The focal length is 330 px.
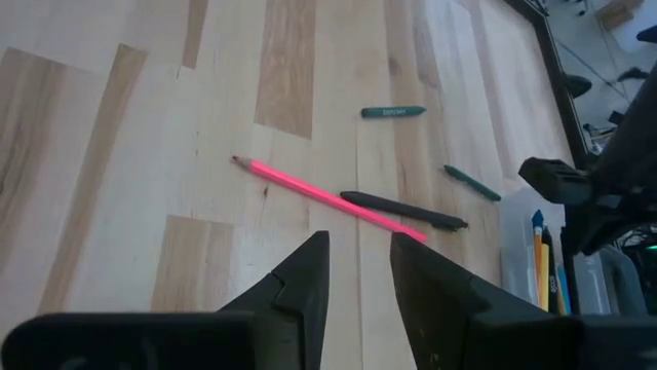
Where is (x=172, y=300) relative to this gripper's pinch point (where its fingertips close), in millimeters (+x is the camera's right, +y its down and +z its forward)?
(-92, 41, 63)

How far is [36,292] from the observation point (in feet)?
0.47

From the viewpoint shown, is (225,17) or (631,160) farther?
(631,160)

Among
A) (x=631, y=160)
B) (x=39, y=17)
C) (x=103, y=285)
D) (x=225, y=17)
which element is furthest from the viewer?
(x=631, y=160)

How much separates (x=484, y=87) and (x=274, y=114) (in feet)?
1.08

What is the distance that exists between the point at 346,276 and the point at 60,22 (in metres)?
0.23

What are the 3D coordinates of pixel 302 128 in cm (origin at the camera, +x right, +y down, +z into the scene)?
(-2.0, -4.4, 25.4)

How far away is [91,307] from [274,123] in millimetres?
152

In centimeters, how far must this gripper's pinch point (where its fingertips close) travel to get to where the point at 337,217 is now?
13.7

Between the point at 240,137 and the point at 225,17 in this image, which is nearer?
the point at 240,137

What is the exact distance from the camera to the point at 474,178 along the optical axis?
36.4cm

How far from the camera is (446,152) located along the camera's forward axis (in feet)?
1.14

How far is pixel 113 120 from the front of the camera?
183mm

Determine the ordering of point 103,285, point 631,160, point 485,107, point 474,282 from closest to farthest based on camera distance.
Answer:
point 474,282 < point 103,285 < point 631,160 < point 485,107

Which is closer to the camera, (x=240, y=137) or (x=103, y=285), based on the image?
(x=103, y=285)

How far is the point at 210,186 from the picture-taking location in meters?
0.20

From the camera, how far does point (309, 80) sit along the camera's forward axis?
274 mm

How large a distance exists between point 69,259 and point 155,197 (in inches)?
1.87

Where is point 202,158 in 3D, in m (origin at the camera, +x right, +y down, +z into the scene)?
(-0.078, -0.017, 0.205)

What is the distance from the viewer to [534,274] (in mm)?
329

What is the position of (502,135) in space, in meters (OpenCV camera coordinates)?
(0.225, -0.067, 0.430)

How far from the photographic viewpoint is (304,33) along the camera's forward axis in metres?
0.29

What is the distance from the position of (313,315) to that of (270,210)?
6.01 inches

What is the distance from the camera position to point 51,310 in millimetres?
145

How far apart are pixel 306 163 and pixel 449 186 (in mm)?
164

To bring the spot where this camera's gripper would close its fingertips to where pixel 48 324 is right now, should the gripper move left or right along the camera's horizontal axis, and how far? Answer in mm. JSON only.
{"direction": "left", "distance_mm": 40}

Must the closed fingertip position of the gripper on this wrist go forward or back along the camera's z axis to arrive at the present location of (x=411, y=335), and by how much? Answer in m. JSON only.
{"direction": "back", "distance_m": 0.022}
